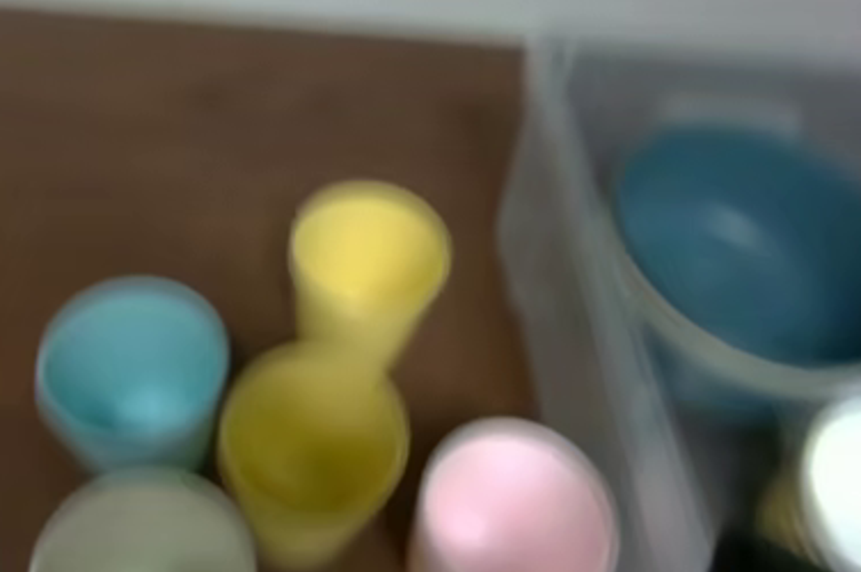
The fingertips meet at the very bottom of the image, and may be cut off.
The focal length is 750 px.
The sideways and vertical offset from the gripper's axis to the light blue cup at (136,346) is 9.4 cm to the left and 10.0 cm down.
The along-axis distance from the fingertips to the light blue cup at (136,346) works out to 23.2 cm.
